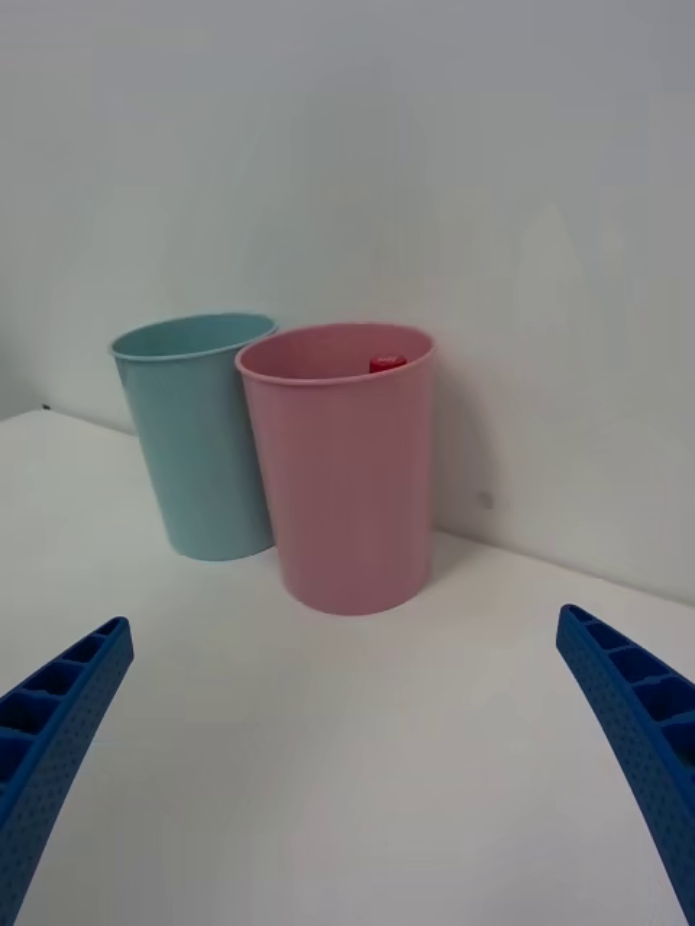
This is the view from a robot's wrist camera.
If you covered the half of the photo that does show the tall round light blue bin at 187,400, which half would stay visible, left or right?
Right.

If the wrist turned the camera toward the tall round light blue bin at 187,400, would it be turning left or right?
Left.

